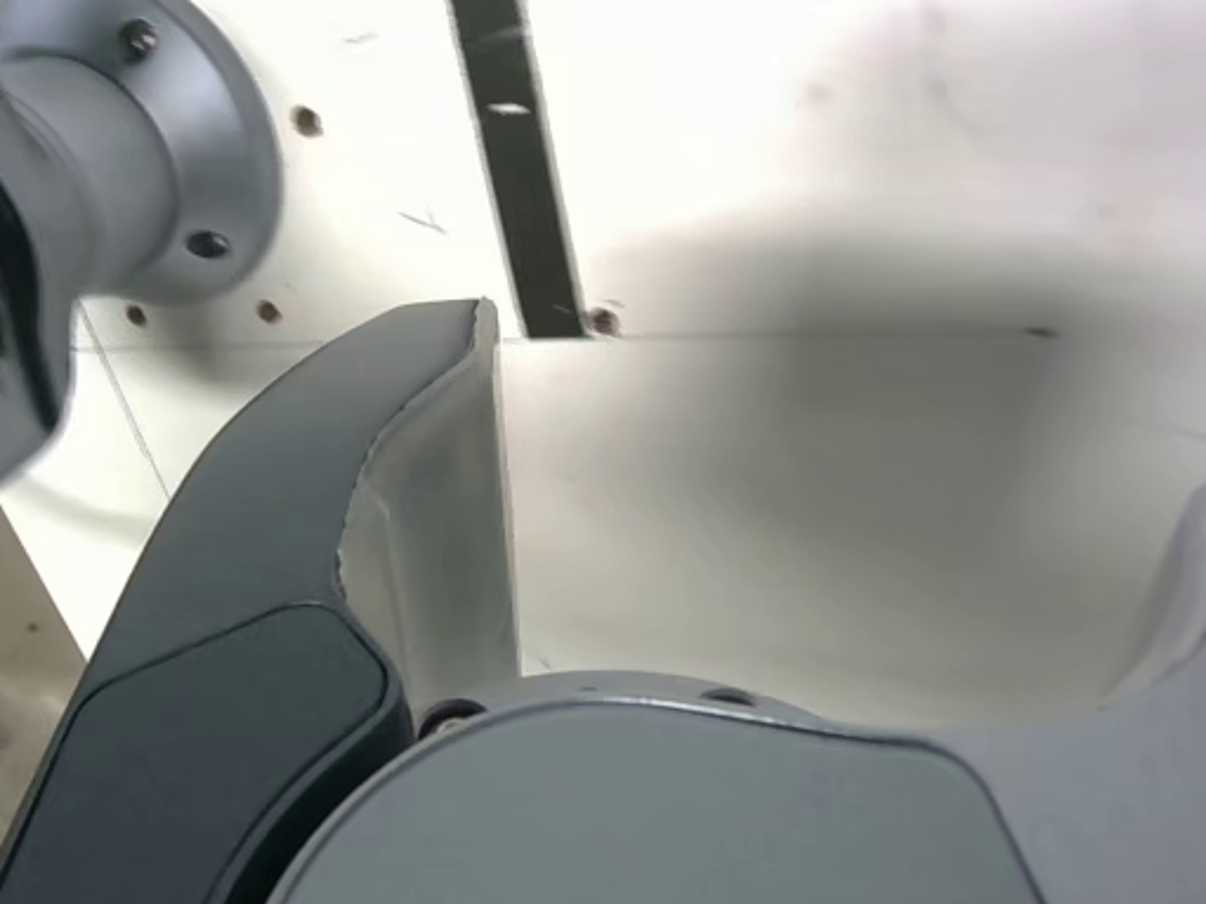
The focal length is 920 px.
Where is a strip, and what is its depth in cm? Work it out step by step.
Position in the image: (499, 90)
Opposite edges: (471, 88), (533, 74)
Span in the image = √((533 − 471)² + (88 − 74)²) = 64 px
Actual span ≈ 1.7 cm
Distance = focal length × actual span ÷ span in the image = 920 × 1.7 ÷ 64 = 24.4 cm
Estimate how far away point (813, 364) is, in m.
0.25
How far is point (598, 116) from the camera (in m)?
0.24
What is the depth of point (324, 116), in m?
0.26
